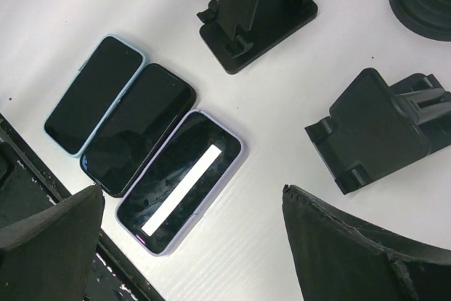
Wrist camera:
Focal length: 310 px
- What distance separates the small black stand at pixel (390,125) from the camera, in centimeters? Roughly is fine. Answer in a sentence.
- The small black stand at pixel (390,125) is at a depth of 21cm.
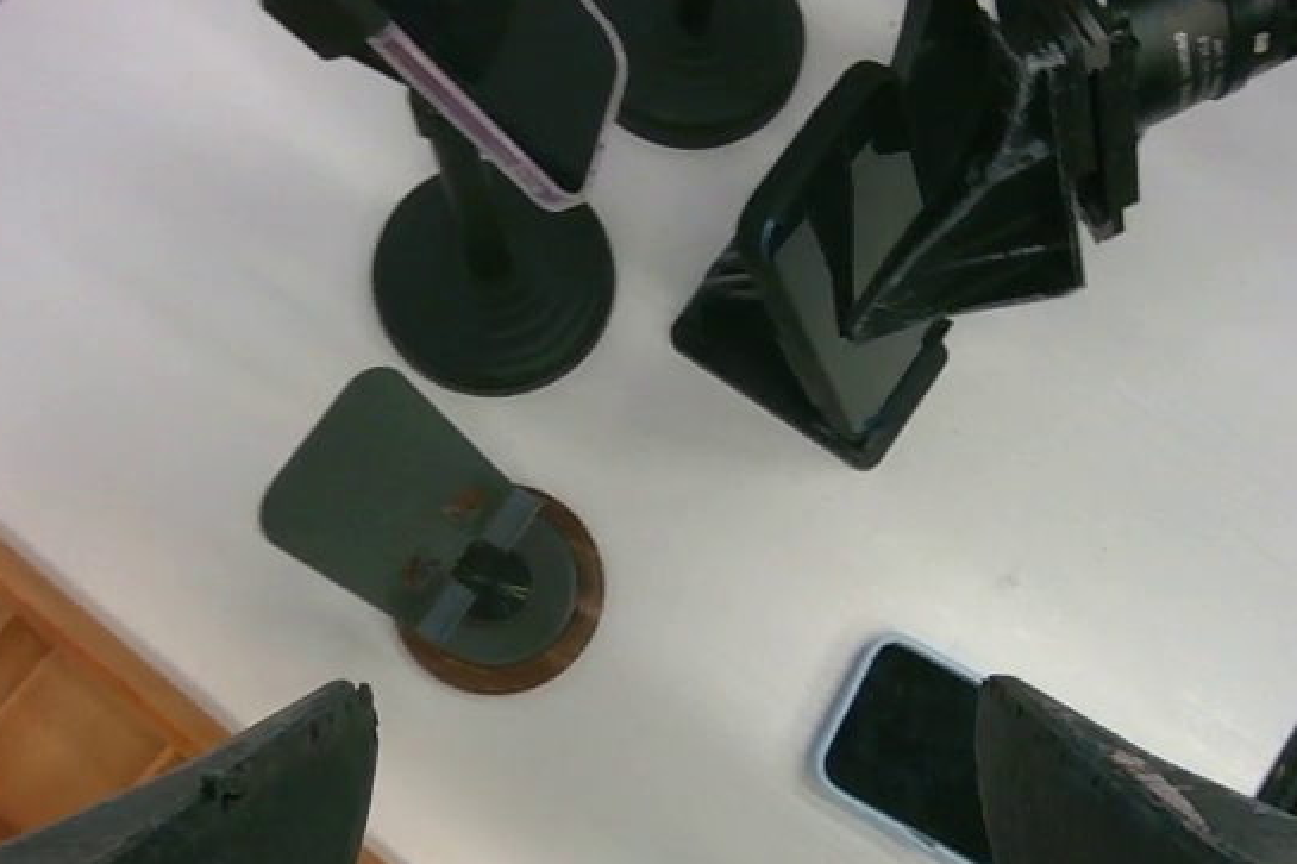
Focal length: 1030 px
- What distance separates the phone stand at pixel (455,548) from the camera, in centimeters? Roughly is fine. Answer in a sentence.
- The phone stand at pixel (455,548) is at a depth of 39cm.
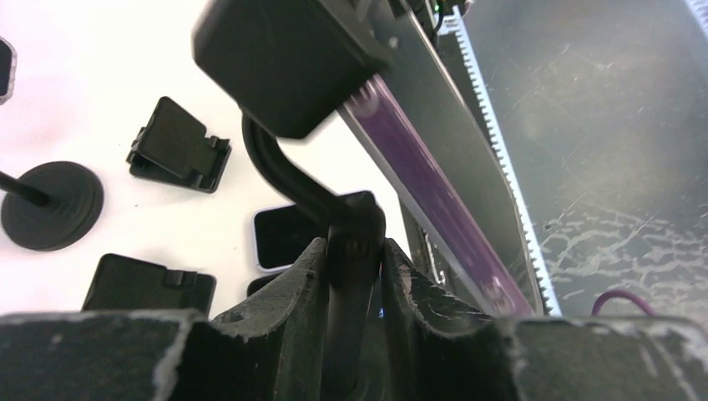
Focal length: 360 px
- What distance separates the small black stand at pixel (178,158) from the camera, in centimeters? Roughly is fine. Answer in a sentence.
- The small black stand at pixel (178,158) is at a depth of 39cm.
